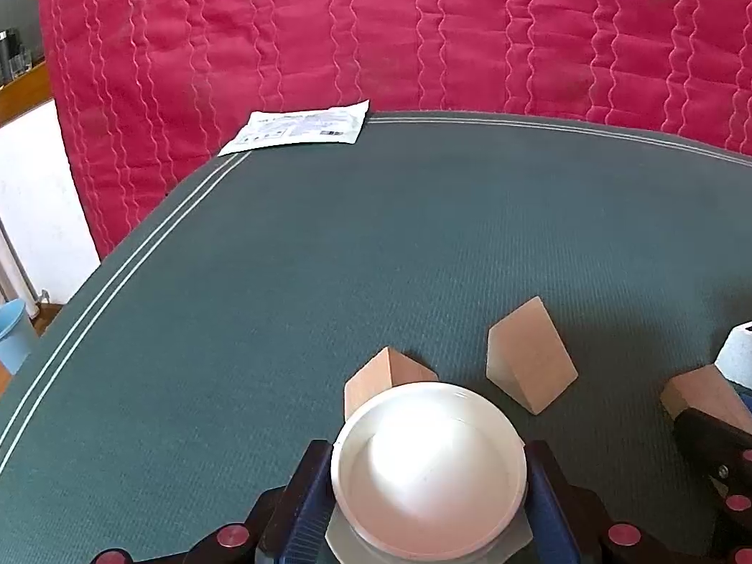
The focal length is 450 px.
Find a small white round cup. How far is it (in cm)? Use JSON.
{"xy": [427, 475], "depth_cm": 11.1}
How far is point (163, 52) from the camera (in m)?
0.429
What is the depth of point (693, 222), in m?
0.285
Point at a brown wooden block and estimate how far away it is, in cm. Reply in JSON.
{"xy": [527, 359], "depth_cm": 17.1}
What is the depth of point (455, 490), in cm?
10.8
